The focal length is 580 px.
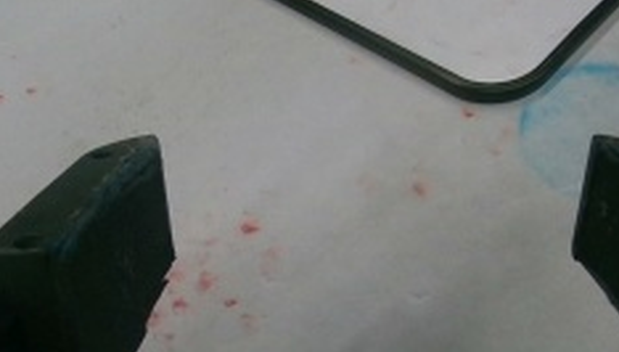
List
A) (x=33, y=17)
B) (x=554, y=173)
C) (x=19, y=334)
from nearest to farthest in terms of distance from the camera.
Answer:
(x=19, y=334) < (x=554, y=173) < (x=33, y=17)

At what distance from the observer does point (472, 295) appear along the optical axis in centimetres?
13.0

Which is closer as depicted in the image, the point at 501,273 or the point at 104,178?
the point at 104,178

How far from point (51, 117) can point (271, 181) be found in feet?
0.268

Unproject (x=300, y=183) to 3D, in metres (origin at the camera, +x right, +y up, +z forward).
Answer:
(-0.002, -0.002, 0.158)

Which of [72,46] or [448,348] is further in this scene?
[72,46]

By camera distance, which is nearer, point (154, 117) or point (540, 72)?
point (540, 72)

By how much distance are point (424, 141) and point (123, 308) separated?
3.80 inches

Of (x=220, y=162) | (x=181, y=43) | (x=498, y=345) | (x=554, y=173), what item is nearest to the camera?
(x=498, y=345)

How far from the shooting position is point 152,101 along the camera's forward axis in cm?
18.7

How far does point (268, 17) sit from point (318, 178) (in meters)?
0.072

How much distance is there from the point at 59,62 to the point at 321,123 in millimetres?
102

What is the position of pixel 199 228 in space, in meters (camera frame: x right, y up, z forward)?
(-0.029, -0.014, 0.155)

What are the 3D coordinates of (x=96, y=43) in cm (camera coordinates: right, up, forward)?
(-7.5, 4.6, 21.0)

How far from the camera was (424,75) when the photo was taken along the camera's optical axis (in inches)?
6.72

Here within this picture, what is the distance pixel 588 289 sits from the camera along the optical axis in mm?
125

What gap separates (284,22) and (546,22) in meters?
0.084

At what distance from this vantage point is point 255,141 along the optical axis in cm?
17.0

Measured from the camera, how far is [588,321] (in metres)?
0.121

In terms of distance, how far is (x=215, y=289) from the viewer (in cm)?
14.3

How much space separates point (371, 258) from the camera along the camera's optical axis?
0.461ft

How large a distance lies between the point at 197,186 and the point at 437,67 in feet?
0.254

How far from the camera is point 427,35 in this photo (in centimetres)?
17.8
